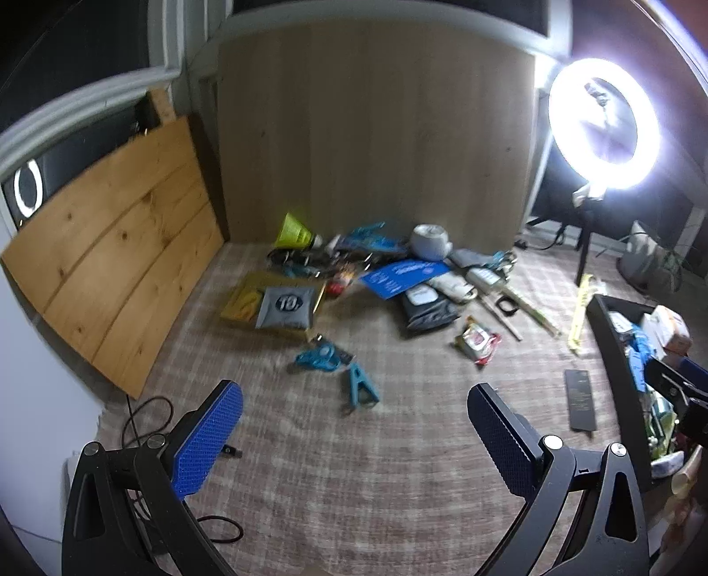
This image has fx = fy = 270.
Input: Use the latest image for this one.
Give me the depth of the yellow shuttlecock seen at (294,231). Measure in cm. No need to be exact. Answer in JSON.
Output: {"value_cm": 44}
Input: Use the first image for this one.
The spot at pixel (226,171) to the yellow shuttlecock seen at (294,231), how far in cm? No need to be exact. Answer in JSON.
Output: {"value_cm": 17}
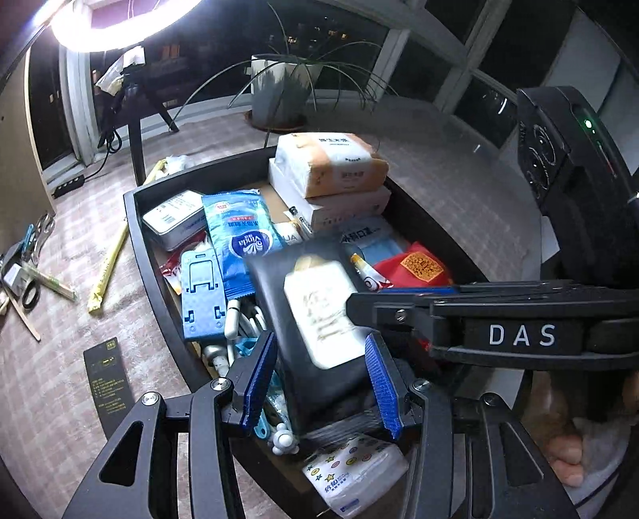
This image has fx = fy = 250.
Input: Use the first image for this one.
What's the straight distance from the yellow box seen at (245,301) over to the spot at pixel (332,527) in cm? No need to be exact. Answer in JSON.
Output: {"value_cm": 30}
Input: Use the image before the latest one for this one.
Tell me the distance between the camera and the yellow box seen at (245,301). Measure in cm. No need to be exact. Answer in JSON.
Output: {"value_cm": 36}
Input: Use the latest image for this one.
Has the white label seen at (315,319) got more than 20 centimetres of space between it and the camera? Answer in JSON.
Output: {"value": false}
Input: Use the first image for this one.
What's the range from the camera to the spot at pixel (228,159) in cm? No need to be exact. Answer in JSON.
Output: {"value_cm": 40}
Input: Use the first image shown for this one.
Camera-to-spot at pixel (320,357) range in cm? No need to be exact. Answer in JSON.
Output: {"value_cm": 30}
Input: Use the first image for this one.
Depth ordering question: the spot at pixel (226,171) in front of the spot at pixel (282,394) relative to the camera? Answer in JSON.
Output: {"value": false}
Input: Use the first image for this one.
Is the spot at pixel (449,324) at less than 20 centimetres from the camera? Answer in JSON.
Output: {"value": false}
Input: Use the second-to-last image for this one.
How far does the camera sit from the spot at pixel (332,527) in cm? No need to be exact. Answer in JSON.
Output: {"value_cm": 19}
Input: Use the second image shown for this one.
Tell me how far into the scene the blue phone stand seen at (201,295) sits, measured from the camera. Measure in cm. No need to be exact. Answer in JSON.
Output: {"value_cm": 18}
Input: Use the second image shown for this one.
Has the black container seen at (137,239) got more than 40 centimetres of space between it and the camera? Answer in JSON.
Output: {"value": false}
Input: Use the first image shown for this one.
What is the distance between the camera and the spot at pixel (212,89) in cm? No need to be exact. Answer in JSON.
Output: {"value_cm": 35}
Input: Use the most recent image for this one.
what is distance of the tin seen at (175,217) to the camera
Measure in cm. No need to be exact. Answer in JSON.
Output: {"value_cm": 22}
